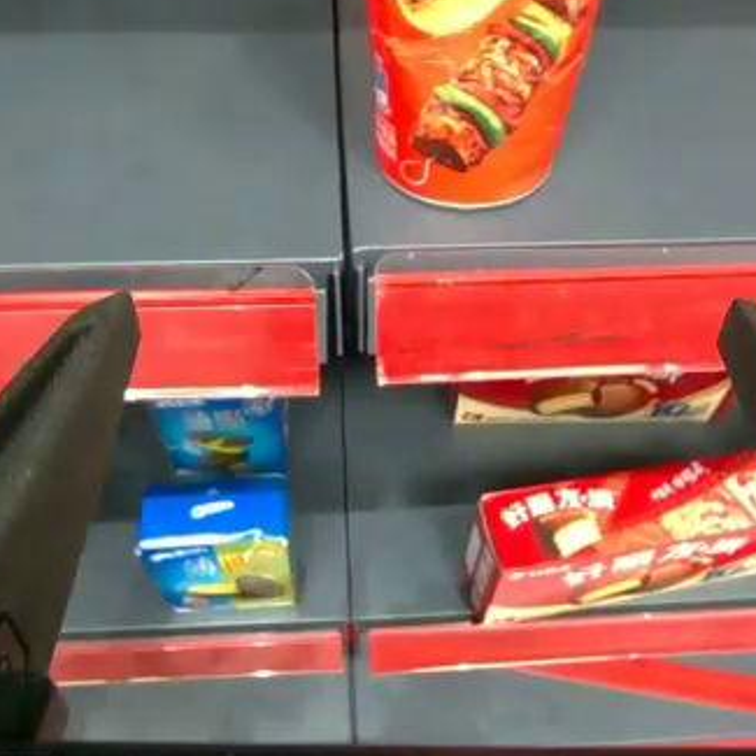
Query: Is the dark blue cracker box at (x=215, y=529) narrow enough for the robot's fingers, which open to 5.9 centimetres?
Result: Nope.
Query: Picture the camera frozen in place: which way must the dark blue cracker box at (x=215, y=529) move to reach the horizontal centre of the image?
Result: right
